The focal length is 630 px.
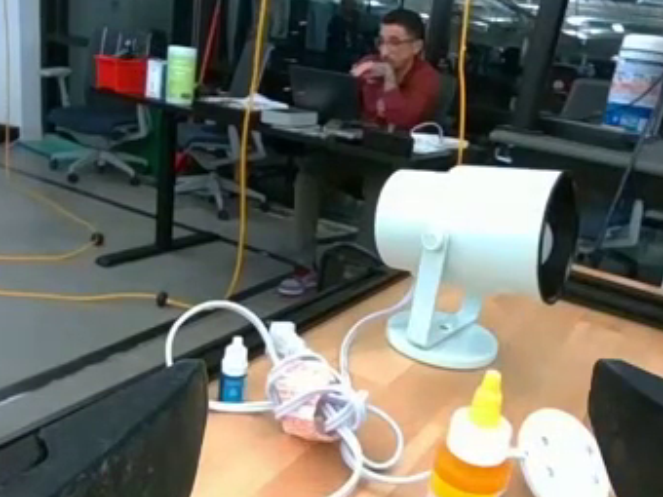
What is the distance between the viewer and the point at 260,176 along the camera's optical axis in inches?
142.90

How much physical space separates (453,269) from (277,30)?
128.23 inches

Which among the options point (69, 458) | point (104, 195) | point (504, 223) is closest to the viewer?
point (69, 458)

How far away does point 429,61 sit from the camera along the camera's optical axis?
262.0 cm

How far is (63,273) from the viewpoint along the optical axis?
2.818 m

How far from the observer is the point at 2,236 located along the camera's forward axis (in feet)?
10.272

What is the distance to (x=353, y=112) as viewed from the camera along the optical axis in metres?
2.544

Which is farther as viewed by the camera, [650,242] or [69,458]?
[650,242]

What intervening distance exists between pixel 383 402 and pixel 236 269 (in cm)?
268.6

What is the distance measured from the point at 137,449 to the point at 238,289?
2888 millimetres

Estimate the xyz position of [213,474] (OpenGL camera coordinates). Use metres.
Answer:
(-0.069, -0.132, -0.364)

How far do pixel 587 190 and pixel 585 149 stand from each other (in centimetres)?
7.9

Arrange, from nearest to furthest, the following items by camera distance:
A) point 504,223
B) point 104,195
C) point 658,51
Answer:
point 504,223, point 658,51, point 104,195

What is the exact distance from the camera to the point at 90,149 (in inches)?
175.94

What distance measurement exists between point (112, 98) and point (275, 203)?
4.349 feet

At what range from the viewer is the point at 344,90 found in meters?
2.548

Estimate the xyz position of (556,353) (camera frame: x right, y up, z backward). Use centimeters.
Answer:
(21.8, -10.2, -60.0)

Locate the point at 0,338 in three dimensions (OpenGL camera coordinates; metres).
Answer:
(-1.155, -0.316, -2.213)

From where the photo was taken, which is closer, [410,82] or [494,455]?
[494,455]

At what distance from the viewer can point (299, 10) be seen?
346.6cm

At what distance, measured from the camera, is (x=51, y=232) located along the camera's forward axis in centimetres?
328.4

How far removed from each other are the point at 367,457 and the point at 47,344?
210.3 cm

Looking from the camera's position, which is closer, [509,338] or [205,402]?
[205,402]
